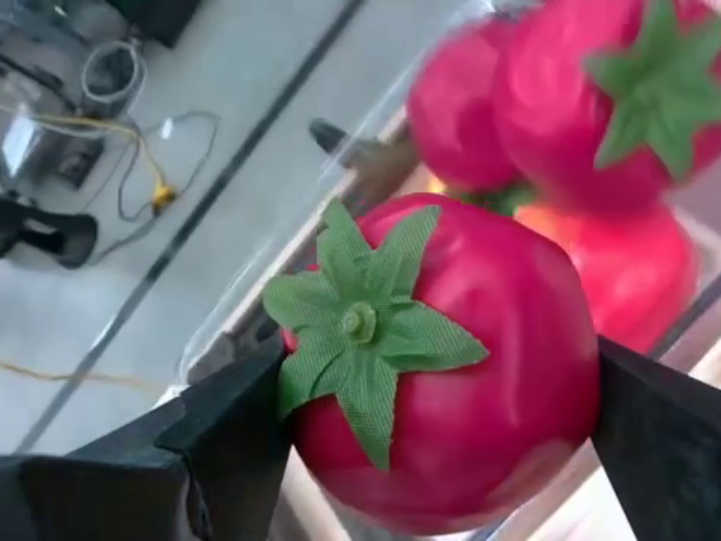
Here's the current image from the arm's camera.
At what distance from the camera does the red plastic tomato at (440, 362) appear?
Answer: Looks like 7.8 cm.
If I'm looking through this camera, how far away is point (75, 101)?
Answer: Approximately 239.6 cm.
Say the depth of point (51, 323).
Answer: Maybe 214.3 cm.
